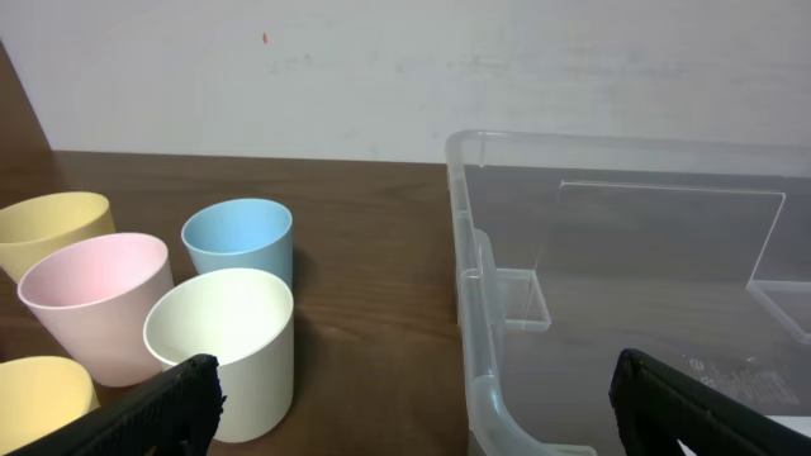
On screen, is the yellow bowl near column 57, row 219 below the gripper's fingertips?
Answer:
No.
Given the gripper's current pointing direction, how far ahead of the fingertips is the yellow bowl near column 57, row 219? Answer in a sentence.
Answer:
Looking down the gripper's axis, the fingertips are behind the yellow bowl near column 57, row 219 by 0.225 m.
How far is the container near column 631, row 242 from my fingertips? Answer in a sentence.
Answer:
The separation between the fingertips and the container near column 631, row 242 measures 0.342 m.
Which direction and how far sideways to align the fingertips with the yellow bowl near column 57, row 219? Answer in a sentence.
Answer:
In the left-right direction, the yellow bowl near column 57, row 219 is displaced from the claw by 0.282 m left.
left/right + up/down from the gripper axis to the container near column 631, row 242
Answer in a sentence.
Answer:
The in-plane displacement from the gripper axis to the container near column 631, row 242 amounts to 0.202 m right and 0.102 m down.
